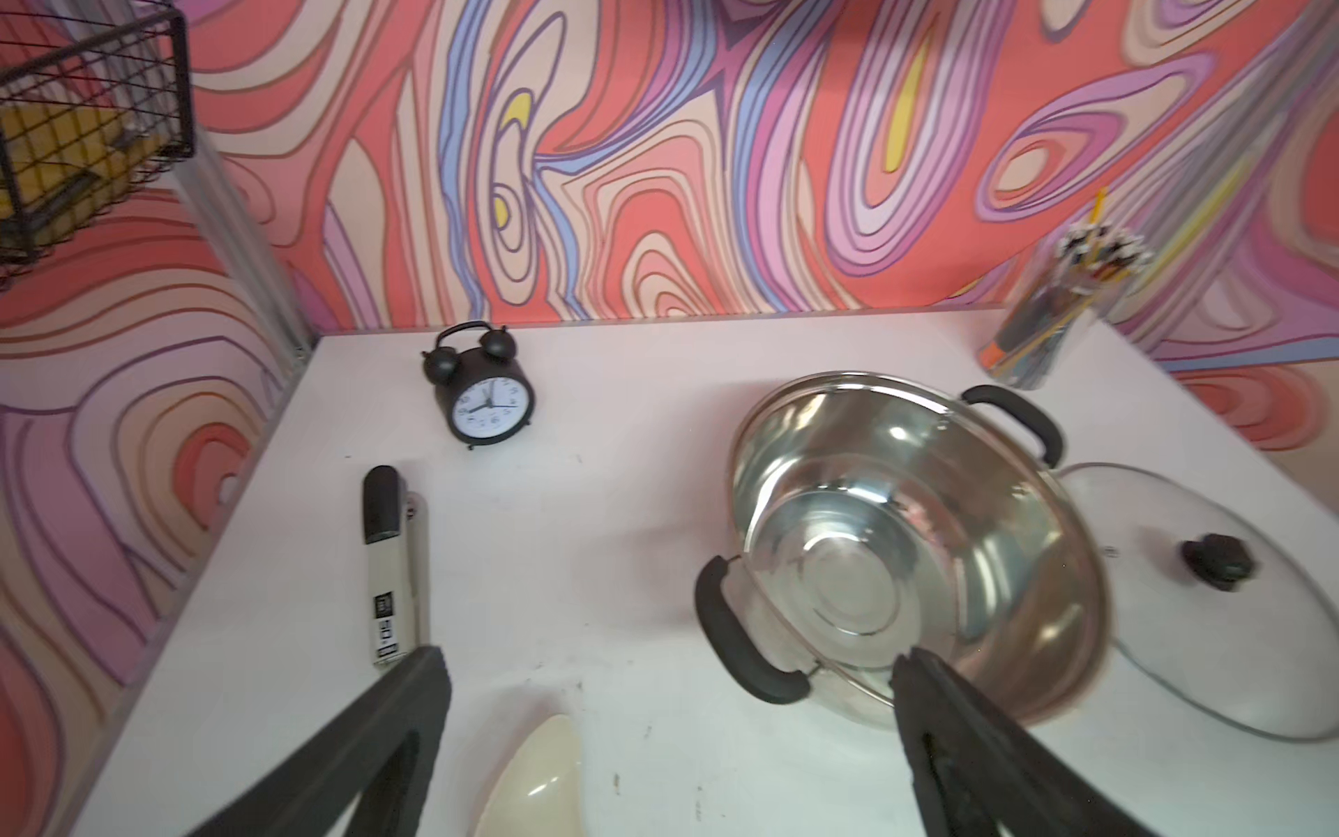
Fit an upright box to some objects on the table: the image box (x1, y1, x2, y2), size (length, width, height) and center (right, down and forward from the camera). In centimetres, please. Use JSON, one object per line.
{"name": "black alarm clock", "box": [422, 321, 535, 449], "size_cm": [8.2, 6.0, 9.5], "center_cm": [-18.4, -2.1, 46.7]}

